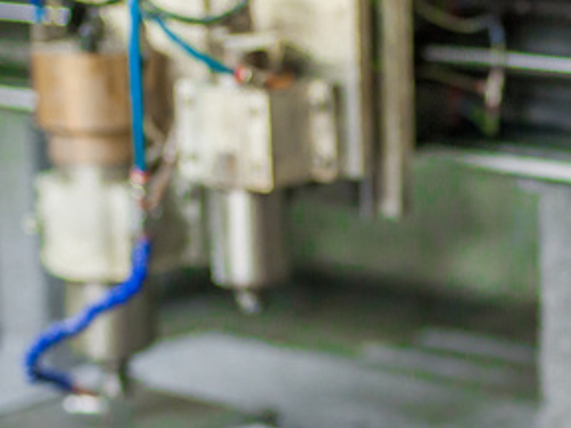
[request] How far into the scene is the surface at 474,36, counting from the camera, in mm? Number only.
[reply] 2254
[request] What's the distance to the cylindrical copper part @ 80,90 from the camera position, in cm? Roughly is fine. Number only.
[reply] 213
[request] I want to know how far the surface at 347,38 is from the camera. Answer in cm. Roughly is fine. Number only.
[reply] 212
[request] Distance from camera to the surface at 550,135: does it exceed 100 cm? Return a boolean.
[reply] True
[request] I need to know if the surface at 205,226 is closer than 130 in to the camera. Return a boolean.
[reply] True
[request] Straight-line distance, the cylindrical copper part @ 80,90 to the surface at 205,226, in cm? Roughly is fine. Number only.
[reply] 21
